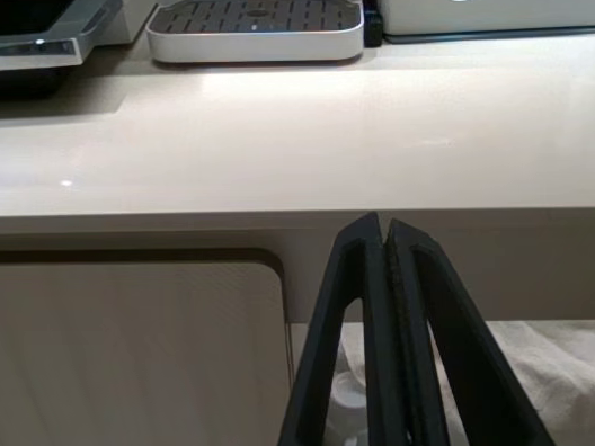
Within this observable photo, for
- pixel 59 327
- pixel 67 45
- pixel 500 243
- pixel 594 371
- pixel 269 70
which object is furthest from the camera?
pixel 594 371

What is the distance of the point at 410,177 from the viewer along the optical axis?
0.490 m

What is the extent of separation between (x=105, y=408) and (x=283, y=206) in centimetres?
23.4

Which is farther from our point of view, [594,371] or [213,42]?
[594,371]

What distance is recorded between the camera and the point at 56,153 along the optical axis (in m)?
0.536

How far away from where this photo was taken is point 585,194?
0.464m

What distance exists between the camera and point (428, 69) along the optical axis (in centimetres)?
63.2

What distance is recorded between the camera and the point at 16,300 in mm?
503

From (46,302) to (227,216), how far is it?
14.5 cm

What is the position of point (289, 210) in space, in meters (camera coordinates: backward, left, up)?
(-0.465, 0.005, 0.008)

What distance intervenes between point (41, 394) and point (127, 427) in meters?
0.072

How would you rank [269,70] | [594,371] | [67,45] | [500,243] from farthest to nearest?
[594,371], [269,70], [67,45], [500,243]

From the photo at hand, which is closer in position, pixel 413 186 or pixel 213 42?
pixel 413 186

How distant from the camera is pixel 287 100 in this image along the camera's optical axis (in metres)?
0.594

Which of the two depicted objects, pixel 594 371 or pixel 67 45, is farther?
pixel 594 371

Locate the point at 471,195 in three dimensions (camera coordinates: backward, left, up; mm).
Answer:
(-468, -111, 17)

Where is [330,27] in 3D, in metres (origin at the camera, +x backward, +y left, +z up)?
(-0.643, -0.029, 0.167)

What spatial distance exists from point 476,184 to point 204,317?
0.673ft

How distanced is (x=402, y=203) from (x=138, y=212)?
0.167m

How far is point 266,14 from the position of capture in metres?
0.674

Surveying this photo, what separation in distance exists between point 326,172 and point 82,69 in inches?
11.10

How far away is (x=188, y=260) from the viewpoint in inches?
19.00

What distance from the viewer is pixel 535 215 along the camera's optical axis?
457mm
